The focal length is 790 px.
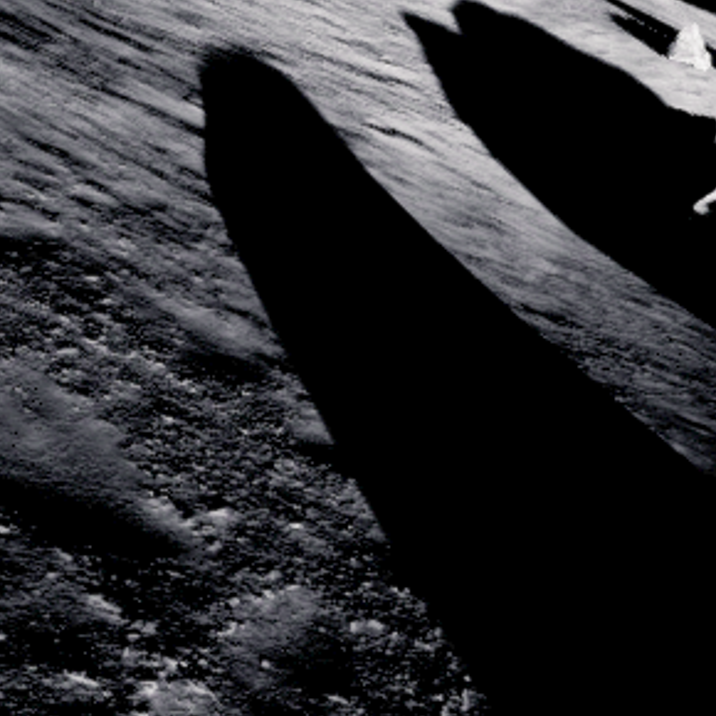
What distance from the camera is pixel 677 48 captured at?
34896 millimetres

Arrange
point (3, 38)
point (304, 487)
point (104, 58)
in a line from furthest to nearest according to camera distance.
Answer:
1. point (104, 58)
2. point (3, 38)
3. point (304, 487)

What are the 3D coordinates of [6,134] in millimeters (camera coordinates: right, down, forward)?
(-3982, -2483, 8182)

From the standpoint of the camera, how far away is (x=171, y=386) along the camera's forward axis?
5.87 metres

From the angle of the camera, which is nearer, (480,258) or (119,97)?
(119,97)

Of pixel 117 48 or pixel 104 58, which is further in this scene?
pixel 117 48

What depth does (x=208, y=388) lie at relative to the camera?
20.1ft

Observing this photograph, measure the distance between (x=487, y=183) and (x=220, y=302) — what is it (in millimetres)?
12894

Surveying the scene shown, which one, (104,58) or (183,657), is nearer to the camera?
(183,657)

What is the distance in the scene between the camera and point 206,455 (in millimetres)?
5366

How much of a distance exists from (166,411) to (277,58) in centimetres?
1590

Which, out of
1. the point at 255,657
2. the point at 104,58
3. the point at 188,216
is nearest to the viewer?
the point at 255,657

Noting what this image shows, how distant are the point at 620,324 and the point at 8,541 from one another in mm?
12183

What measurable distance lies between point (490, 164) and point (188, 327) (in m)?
15.7

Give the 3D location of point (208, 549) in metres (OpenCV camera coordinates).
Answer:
(-0.86, 1.03, 4.63)

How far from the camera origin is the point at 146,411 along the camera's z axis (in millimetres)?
5404

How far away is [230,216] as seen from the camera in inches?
388

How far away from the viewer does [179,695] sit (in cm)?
376

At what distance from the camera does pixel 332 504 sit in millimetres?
5733

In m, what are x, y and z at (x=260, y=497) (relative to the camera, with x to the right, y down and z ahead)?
(-0.66, 0.86, 5.32)

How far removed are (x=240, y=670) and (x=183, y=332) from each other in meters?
3.19

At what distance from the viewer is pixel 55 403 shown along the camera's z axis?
4882 millimetres

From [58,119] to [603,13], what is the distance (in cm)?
3561
